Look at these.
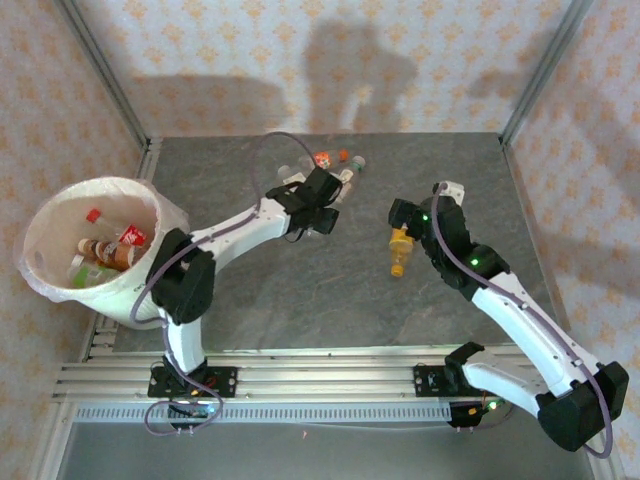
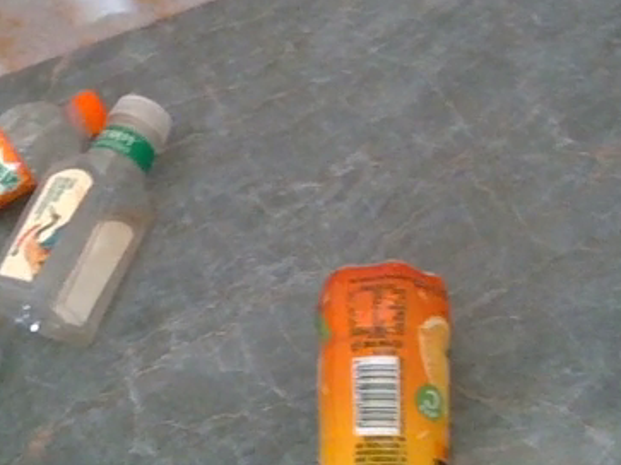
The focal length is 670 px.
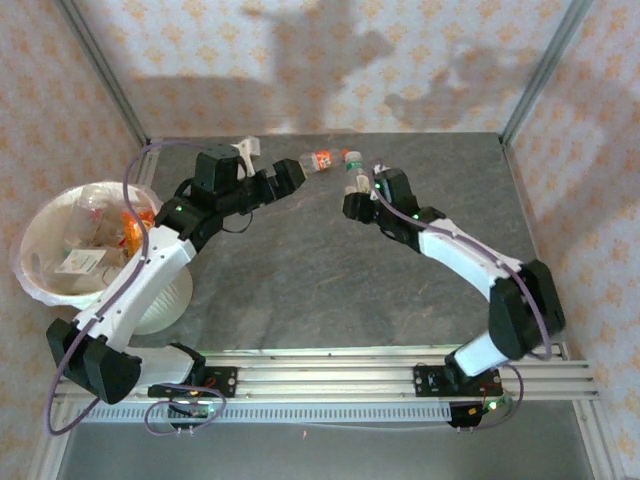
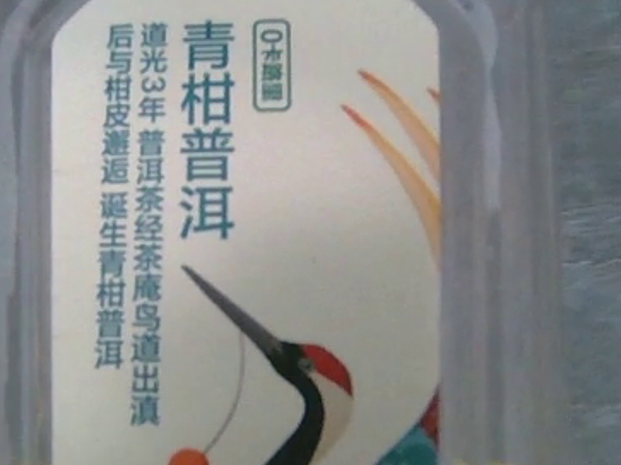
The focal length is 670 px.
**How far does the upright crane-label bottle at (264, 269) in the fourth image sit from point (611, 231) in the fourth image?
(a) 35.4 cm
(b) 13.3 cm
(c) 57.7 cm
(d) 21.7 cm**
d

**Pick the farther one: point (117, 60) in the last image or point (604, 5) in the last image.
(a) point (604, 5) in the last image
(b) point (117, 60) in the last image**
a

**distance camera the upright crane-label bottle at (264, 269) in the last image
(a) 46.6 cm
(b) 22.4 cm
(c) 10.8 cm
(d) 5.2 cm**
d

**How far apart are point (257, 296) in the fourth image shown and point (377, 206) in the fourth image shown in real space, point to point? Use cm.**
1.2 cm.

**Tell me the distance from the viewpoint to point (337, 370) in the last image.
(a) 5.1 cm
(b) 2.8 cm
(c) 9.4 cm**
a

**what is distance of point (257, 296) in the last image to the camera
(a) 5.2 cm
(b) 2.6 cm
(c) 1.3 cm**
a

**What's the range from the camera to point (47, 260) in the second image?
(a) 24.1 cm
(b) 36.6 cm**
b

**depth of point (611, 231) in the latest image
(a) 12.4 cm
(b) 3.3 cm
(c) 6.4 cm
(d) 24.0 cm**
d

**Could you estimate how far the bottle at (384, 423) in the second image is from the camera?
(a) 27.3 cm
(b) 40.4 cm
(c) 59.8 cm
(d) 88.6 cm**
a

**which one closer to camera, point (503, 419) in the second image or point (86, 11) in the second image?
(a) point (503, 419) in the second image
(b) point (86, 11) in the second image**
a

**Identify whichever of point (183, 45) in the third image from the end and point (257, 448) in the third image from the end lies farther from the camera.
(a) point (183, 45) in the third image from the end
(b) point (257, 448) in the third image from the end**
a

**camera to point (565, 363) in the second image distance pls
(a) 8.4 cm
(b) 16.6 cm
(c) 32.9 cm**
c

